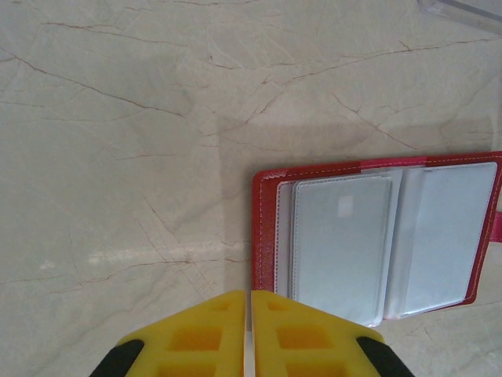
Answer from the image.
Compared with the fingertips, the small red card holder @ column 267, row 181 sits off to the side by 0.9 centimeters to the right.
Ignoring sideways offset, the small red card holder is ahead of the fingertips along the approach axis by 5.8 centimeters.
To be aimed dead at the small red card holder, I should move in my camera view up.
